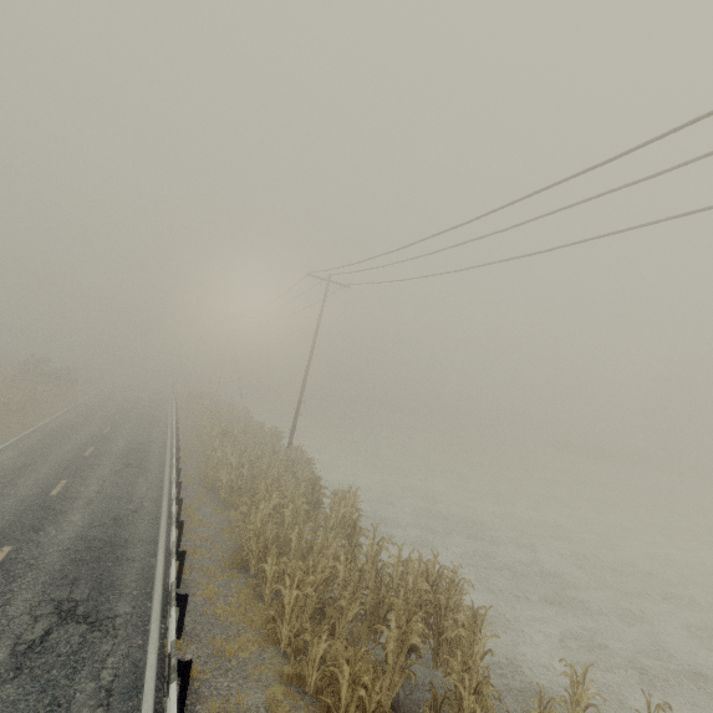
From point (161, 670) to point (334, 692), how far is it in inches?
129

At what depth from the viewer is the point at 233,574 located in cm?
1138

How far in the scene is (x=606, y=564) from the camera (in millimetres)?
17157

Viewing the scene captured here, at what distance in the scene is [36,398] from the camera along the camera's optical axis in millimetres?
32552

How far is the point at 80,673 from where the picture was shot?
7226mm

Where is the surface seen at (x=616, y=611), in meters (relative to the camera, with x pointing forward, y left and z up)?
(13.08, -8.69, -8.54)

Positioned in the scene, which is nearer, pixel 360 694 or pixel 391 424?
pixel 360 694

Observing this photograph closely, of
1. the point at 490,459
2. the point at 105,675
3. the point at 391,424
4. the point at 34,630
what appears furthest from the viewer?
the point at 391,424

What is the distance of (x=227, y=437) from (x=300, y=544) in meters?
13.7

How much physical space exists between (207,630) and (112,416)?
26.7m

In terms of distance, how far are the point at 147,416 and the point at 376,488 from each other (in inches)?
819

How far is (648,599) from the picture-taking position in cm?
1437

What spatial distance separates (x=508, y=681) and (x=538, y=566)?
770cm

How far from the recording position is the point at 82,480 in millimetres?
16455

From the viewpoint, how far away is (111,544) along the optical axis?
1182cm

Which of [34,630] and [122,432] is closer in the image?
[34,630]

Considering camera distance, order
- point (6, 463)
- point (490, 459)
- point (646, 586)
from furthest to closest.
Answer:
point (490, 459)
point (6, 463)
point (646, 586)

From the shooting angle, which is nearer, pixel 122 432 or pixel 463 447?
pixel 122 432

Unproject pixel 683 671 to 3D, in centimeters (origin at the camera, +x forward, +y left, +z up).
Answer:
(1039, -871, -839)

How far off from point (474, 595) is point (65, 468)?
17205 mm
